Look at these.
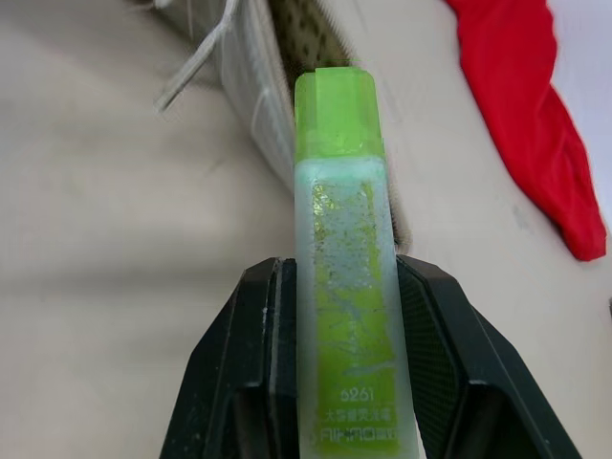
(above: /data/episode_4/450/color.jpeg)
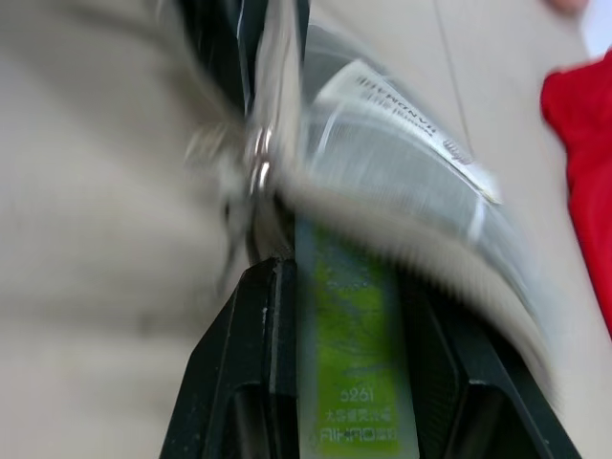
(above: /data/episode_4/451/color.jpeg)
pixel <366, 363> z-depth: 80 millimetres
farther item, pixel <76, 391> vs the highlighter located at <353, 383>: pixel <76, 391>
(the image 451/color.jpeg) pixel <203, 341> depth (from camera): 70 millimetres
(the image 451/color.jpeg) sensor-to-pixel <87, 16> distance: 163 millimetres
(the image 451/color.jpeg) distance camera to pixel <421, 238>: 76 millimetres
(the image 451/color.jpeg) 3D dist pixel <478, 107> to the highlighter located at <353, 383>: 354 millimetres
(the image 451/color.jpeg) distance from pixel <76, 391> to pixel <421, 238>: 117 millimetres
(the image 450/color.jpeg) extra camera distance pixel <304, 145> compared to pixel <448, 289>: 24 millimetres
